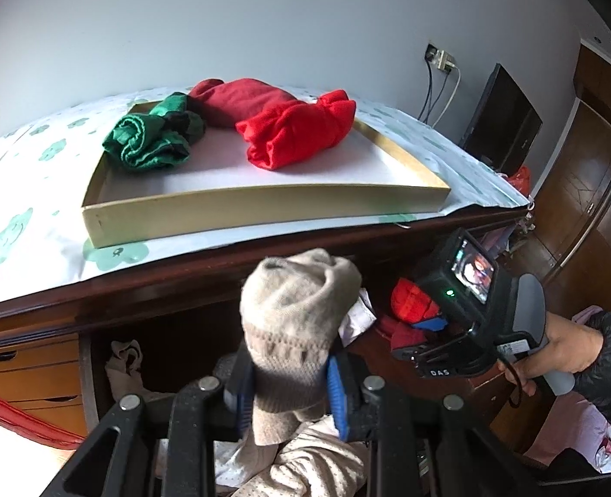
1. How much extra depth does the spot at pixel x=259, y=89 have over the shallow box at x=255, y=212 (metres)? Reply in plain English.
Something like 0.107 m.
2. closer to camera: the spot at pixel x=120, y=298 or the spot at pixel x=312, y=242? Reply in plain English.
The spot at pixel x=120, y=298 sits closer.
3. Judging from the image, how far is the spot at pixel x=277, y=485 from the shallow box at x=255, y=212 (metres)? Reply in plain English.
Somewhere around 0.197 m.
